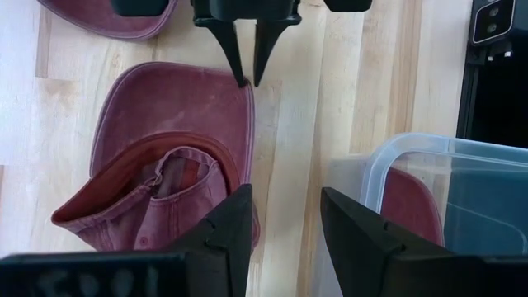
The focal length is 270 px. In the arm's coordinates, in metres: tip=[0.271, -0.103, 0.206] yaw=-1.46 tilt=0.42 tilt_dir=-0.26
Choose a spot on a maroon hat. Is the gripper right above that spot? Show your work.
Maroon hat: at (173, 148)
Going straight down, the gripper lands at: (248, 174)
Error right in the image ~ -0.081 m
Error up in the image ~ 0.028 m
Image right, in the arm's axes = (cos(yaw), sin(yaw)) = (cos(-1.46), sin(-1.46)) = (0.111, -0.994)
Image up, in the arm's axes = (-sin(yaw), cos(yaw)) = (0.994, 0.111)
Move = error right * image right + error up * image up = -0.081 * (0.111, -0.994) + 0.028 * (0.994, 0.111) = (0.019, 0.084) m
Target = tip + move = (0.271, -0.103) + (0.019, 0.084) = (0.290, -0.019) m
Distance to move = sqrt(0.019**2 + 0.084**2) = 0.086 m
Lined up (within 0.02 m)? 0.086 >= 0.02, so no
